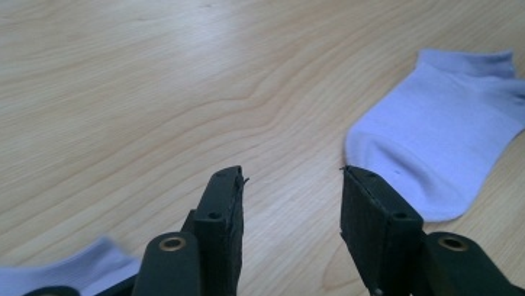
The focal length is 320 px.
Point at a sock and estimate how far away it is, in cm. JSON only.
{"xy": [431, 137], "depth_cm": 20.6}
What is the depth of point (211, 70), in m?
0.22
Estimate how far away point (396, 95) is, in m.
0.22
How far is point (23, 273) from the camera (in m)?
0.13
